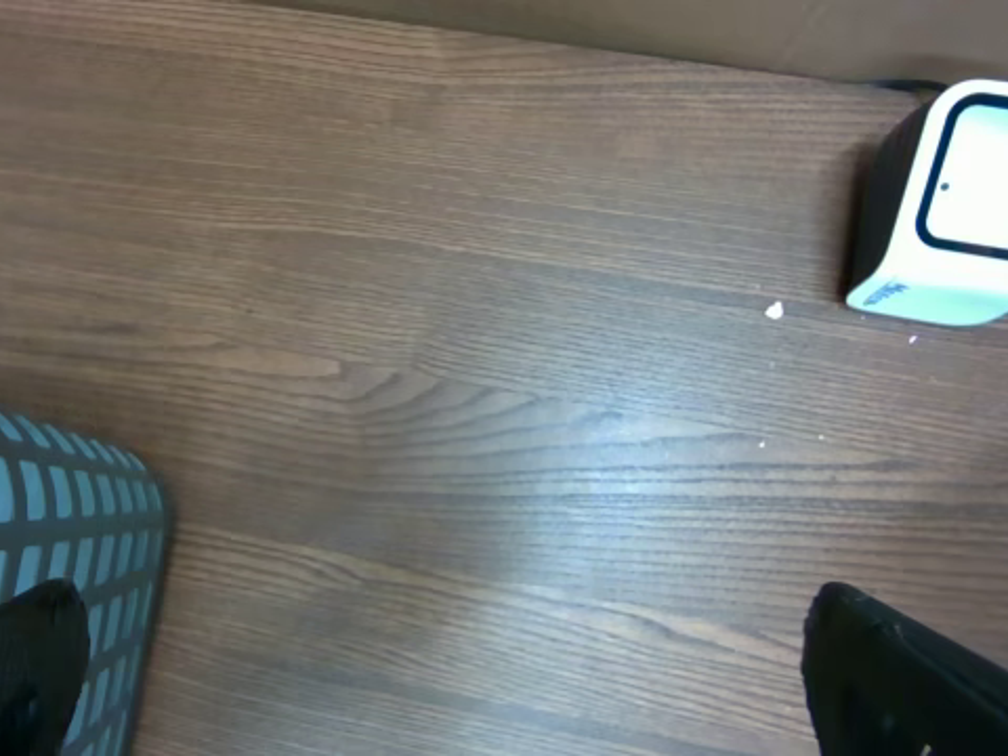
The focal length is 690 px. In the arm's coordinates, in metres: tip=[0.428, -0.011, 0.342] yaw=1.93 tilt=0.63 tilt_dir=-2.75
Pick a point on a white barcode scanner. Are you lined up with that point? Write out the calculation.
White barcode scanner: pixel (981, 160)
Spot straight below the gripper: (445, 525)
Error right in the image ≈ 0.298 m
Error up in the image ≈ 0.205 m
Image right, in the arm's axes = (cos(yaw), sin(yaw)) = (cos(1.93), sin(1.93)) = (-0.352, 0.936)
Image up, in the arm's axes = (-sin(yaw), cos(yaw)) = (-0.936, -0.352)
Move = error right * image right + error up * image up = 0.298 * (-0.352, 0.936) + 0.205 * (-0.936, -0.352) = (-0.297, 0.207) m
New position = tip + move = (0.428, -0.011) + (-0.297, 0.207) = (0.131, 0.196) m
Length of the move = sqrt((-0.297)^2 + 0.207^2) = 0.362 m
Lined up (within 0.02 m)? 0.362 >= 0.02, so no
